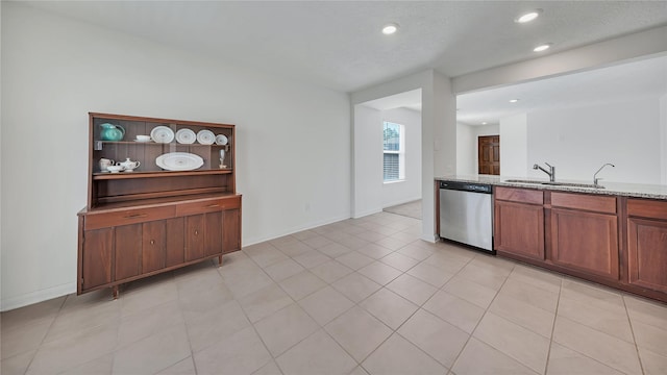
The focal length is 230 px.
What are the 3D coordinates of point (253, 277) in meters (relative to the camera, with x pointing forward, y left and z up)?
(2.49, 0.86, -0.97)

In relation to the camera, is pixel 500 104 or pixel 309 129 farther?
pixel 500 104

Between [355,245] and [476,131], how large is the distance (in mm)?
7931

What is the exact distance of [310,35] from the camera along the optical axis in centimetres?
249

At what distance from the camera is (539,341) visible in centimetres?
157

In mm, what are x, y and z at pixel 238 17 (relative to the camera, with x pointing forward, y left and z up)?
(2174, 894, 1598)

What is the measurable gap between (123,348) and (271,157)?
8.56 feet

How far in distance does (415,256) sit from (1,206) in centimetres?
406

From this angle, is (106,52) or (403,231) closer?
(106,52)

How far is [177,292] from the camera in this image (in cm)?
222

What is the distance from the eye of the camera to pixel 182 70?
280 cm

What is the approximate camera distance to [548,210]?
254 centimetres

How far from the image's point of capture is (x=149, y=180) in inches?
102

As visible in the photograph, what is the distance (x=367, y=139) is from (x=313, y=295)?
11.7 ft

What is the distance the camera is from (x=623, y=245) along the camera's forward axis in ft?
6.98

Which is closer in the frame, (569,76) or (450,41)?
(450,41)

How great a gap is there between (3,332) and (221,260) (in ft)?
5.01

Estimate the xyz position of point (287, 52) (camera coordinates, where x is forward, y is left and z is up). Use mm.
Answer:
(2869, 574, 1671)

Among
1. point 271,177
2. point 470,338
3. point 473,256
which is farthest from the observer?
point 271,177

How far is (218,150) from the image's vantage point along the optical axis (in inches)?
120

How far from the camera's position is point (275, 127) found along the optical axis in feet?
11.9

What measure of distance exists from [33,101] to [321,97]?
3386mm

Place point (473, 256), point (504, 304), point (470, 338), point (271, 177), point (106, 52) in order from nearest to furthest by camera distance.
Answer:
point (470, 338) → point (504, 304) → point (106, 52) → point (473, 256) → point (271, 177)
